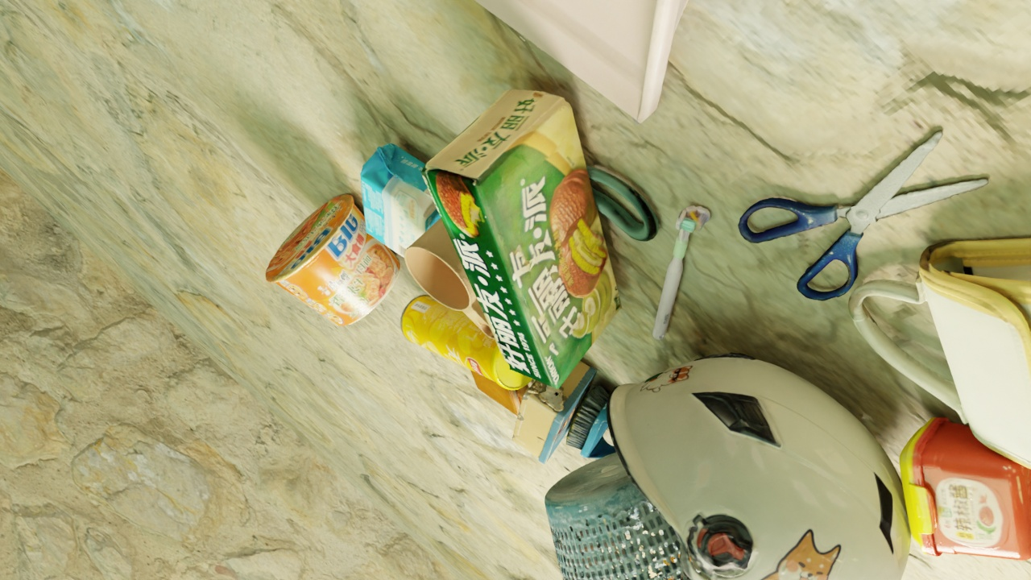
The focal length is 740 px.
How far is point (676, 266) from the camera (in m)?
0.642
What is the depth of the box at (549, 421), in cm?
92.4
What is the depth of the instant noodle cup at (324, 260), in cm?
95.7
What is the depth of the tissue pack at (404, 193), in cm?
80.8
